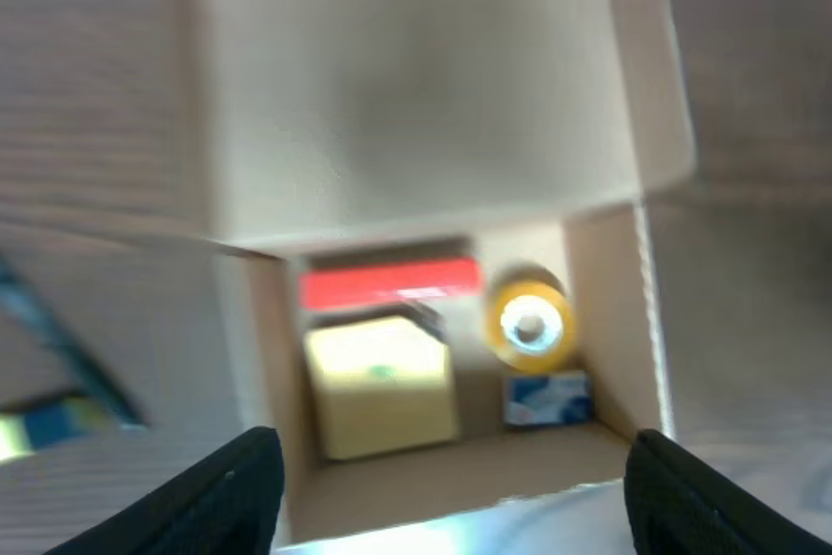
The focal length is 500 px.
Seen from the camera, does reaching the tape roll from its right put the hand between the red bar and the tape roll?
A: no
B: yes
A
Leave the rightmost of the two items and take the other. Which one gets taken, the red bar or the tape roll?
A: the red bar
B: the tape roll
A
